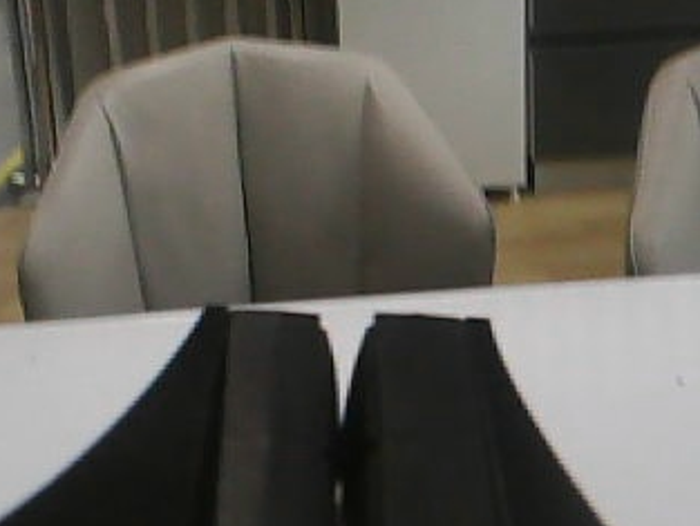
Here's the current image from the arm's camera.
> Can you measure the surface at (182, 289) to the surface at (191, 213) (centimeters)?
8.2
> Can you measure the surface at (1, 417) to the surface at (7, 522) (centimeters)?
75.0
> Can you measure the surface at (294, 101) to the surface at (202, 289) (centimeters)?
22.7
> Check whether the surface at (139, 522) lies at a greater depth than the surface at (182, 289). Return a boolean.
false
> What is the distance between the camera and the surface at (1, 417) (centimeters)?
79.0
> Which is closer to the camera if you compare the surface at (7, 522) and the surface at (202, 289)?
surface at (7, 522)
